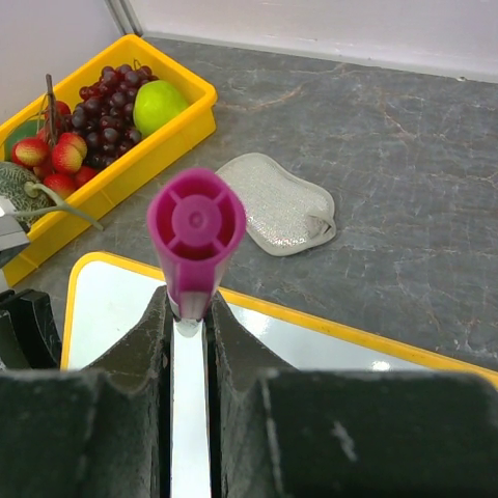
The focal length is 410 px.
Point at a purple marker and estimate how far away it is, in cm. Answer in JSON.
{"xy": [195, 217], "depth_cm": 6.0}
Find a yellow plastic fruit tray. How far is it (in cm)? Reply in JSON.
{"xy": [193, 125], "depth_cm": 51.0}
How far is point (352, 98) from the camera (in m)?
0.501
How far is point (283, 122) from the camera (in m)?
0.517
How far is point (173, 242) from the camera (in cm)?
6.2
